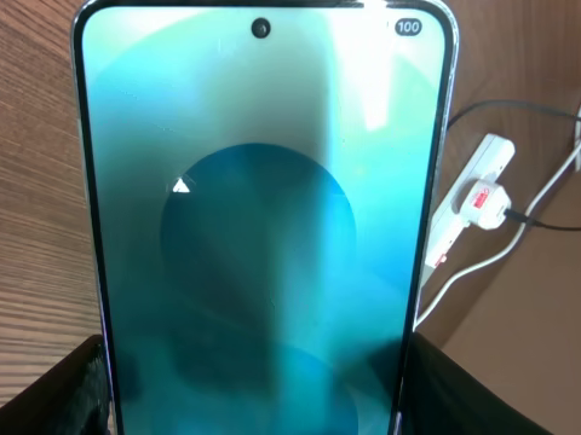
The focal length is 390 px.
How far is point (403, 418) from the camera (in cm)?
8.5
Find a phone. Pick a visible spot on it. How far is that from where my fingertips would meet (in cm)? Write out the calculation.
Where the fingertips would meet: at (252, 357), depth ≈ 9.5 cm
Phone: at (262, 104), depth ≈ 7.4 cm
Ahead = object depth - fingertip depth = 7.4 - 9.5 = -2.1 cm
Right of the fingertips ≈ 0.2 cm
Down from the fingertips ≈ -5.5 cm
Straight-line distance = sqrt(ahead^2 + right^2 + down^2) = sqrt((-2.1)^2 + 0.2^2 + (-5.5)^2) = 5.9 cm
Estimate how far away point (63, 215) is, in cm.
21.0
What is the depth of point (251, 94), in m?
0.073
